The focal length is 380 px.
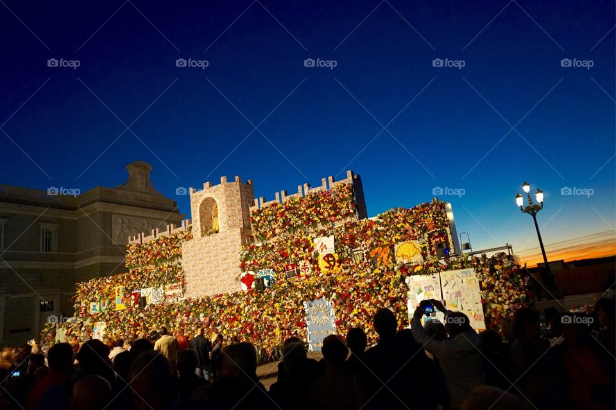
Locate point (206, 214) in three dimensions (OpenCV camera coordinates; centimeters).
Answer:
(-495, 47, 1834)

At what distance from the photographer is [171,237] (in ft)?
64.5

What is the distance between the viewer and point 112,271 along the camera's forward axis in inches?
1065

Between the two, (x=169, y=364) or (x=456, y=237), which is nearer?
(x=169, y=364)

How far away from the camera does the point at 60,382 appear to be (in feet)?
13.5

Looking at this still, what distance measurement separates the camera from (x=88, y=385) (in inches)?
97.7

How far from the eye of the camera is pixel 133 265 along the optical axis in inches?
827

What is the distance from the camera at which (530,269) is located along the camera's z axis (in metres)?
25.6

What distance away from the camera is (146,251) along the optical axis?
67.3 ft

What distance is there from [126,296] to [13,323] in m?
10.6

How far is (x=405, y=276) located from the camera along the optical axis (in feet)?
42.1

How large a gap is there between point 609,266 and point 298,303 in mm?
17903

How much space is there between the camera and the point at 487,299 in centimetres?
1145

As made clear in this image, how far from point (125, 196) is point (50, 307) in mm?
9172

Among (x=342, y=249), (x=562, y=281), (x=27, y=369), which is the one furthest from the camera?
(x=562, y=281)

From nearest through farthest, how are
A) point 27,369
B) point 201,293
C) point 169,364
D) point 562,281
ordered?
point 169,364 < point 27,369 < point 201,293 < point 562,281

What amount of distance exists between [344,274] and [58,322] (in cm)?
2043

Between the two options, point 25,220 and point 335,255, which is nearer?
point 335,255

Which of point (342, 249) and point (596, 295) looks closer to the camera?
point (596, 295)

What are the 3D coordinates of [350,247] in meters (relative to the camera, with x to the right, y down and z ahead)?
(1.59, 1.60, 14.04)

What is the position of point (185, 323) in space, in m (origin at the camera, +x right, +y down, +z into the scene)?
(-5.58, 5.36, 17.11)

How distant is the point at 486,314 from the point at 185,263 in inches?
529

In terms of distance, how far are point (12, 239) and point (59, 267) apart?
354 cm
